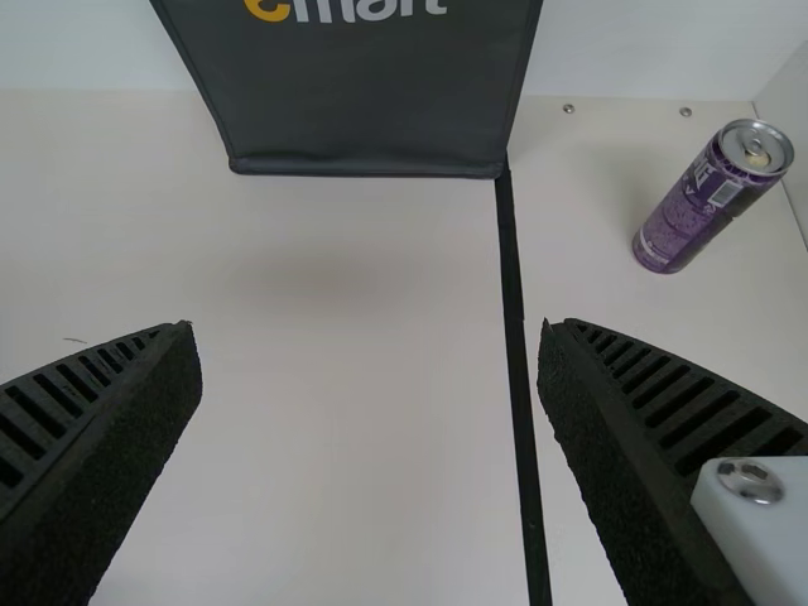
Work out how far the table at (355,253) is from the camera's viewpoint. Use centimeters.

50.0

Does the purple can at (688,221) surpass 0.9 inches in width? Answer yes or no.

yes

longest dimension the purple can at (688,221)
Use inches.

6.3

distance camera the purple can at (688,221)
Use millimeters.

422

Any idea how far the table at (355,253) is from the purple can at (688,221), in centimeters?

30.4

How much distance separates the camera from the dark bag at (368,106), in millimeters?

464

